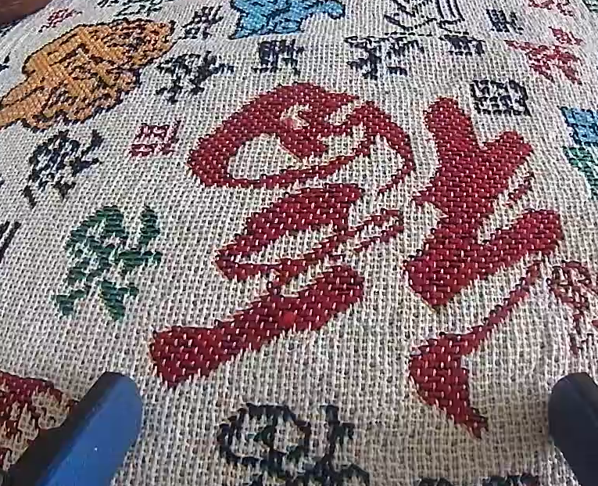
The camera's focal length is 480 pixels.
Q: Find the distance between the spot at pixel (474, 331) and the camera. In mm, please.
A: 120mm
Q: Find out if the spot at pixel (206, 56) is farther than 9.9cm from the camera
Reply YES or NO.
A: YES
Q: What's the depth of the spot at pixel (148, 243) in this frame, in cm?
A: 14.5cm
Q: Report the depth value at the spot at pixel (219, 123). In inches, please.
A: 6.9in
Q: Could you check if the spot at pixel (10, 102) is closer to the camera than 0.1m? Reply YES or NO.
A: NO
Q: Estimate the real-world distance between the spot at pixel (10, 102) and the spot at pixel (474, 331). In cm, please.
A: 22.7cm
